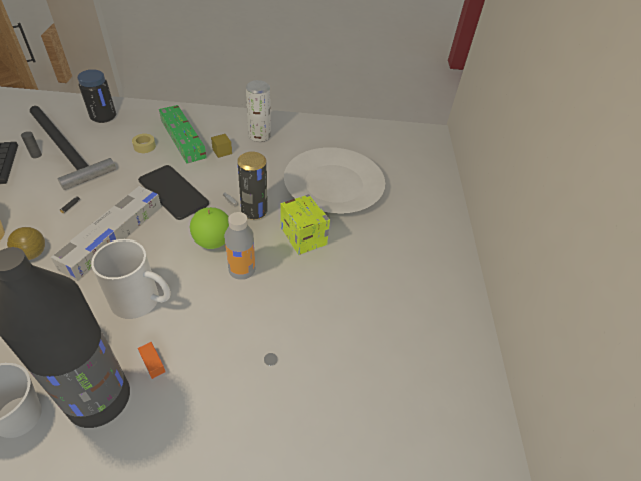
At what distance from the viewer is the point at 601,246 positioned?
0.529 m

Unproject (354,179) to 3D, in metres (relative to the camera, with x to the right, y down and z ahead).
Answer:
(0.074, -0.134, 1.038)

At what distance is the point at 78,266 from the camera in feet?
2.620

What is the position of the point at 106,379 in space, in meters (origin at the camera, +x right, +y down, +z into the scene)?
(-0.273, 0.177, 0.601)

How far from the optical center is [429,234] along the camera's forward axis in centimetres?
94.5

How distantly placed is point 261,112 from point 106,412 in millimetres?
681

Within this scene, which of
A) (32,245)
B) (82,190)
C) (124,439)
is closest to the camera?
(124,439)

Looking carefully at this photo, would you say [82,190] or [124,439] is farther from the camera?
[82,190]

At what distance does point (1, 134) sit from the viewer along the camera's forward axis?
3.496 ft

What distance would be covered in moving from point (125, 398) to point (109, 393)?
2.06 inches

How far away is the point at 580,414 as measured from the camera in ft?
1.781

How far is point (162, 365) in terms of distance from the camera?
2.281ft

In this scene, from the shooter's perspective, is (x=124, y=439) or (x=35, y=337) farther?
(x=124, y=439)

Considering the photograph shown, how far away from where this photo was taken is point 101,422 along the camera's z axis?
0.646 meters

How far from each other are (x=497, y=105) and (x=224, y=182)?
0.566 m

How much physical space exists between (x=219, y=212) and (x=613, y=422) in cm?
65.3

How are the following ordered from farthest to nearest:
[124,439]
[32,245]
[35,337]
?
[32,245] → [124,439] → [35,337]

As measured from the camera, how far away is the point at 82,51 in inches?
95.96

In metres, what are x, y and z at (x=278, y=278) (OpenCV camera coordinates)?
(-0.075, 0.068, 0.846)

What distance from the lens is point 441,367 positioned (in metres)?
0.748

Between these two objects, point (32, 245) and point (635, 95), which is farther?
point (32, 245)

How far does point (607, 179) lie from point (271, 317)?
520mm

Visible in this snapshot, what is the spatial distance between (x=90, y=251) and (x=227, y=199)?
274 mm
